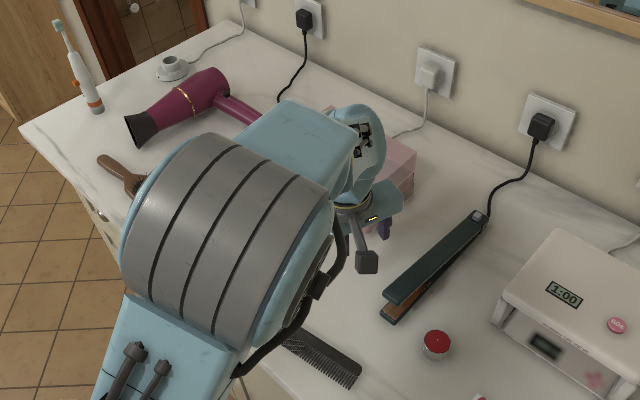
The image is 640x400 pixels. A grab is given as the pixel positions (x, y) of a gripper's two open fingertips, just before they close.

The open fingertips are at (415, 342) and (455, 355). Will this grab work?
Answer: Yes

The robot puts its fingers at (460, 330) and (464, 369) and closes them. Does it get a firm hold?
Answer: No

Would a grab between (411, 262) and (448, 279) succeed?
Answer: Yes

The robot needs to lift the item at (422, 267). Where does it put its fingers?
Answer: [[416, 257], [451, 276]]

